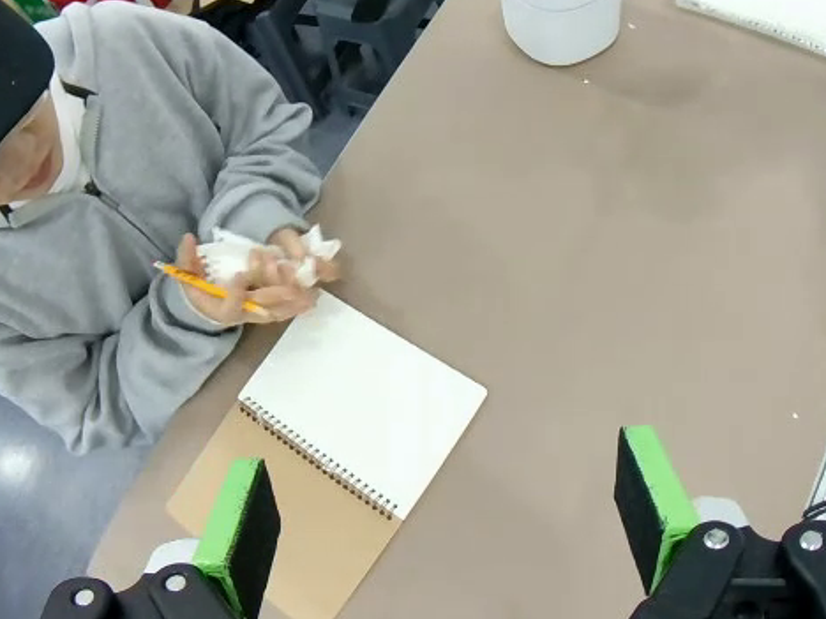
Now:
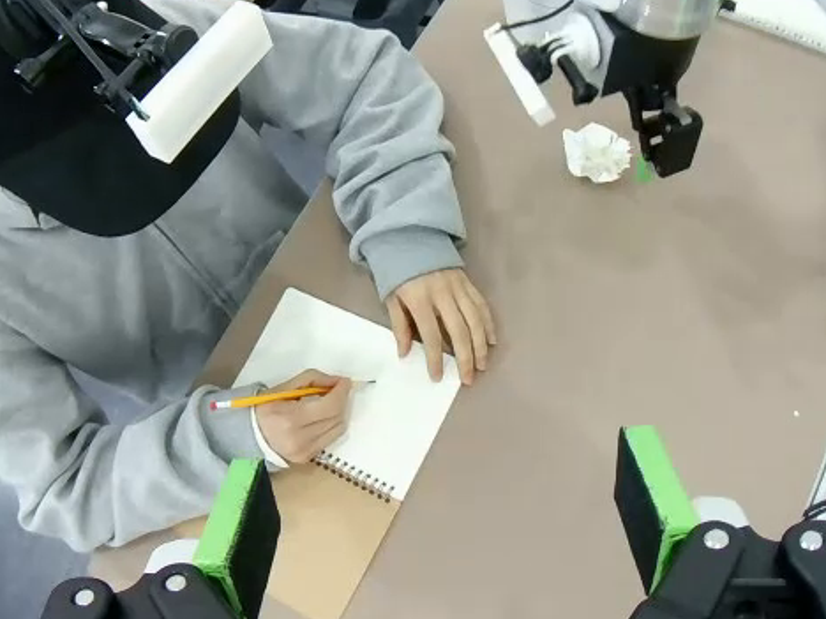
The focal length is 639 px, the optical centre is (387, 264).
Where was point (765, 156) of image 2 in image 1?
[763, 157]
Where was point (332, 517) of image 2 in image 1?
[331, 519]
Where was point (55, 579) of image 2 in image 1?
[55, 579]
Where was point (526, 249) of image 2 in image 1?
[525, 251]
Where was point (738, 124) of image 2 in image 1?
[736, 126]
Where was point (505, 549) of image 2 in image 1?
[504, 550]
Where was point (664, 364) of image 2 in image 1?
[662, 365]
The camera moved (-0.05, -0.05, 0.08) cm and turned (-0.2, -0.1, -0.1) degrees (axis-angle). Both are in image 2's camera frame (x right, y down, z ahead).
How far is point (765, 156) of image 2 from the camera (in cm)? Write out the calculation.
Same point in image 1: (763, 157)
Lens distortion: too large to triangulate
Depth by eye ≈ 59.1 cm
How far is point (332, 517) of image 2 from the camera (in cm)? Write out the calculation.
Same point in image 1: (331, 519)
Lens distortion: too large to triangulate
Depth by eye ≈ 55.5 cm
